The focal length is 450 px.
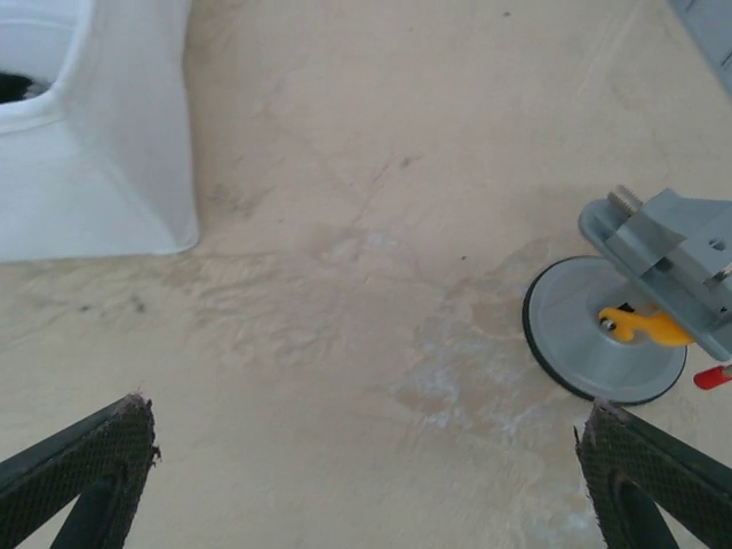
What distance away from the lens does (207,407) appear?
19.9 cm

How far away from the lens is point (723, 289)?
0.142 meters

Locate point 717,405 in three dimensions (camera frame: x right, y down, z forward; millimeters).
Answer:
(160, 60, 202)

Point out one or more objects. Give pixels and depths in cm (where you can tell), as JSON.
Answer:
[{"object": "grey suction-cup mount", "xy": [606, 332], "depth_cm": 19.6}, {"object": "black sock", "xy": [16, 85]}]

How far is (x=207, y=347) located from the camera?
0.212 meters

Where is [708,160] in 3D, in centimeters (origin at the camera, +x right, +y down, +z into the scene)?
(20.6, -6.6, 26.7)

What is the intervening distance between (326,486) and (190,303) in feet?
0.353

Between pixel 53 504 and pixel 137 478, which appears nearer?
pixel 53 504

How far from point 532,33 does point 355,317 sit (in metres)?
0.250

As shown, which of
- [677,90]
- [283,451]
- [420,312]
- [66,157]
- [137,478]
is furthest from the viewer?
[677,90]

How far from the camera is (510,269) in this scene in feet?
0.762

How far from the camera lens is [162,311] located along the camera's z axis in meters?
0.220

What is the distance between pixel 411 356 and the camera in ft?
0.692

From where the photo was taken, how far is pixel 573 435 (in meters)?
0.195

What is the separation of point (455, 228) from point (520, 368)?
8.0cm

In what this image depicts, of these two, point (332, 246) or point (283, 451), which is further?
point (332, 246)

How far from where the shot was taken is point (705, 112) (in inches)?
11.20

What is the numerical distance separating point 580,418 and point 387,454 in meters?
0.087
